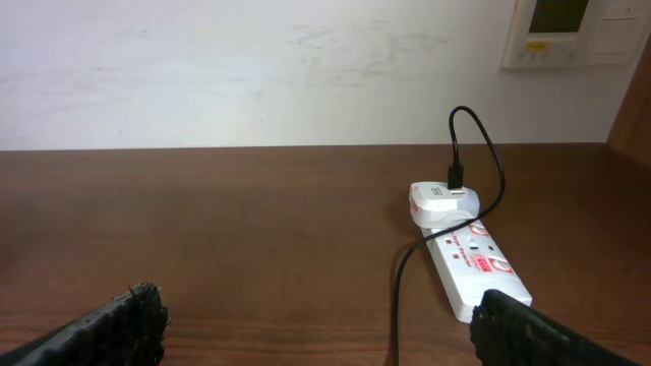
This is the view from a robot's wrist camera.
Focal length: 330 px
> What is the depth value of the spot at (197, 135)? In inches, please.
24.2
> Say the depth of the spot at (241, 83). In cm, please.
57.0
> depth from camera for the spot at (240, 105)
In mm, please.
589
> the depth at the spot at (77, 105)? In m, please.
0.582
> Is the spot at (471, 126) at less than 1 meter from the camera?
Yes.
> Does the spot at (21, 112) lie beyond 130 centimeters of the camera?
No.
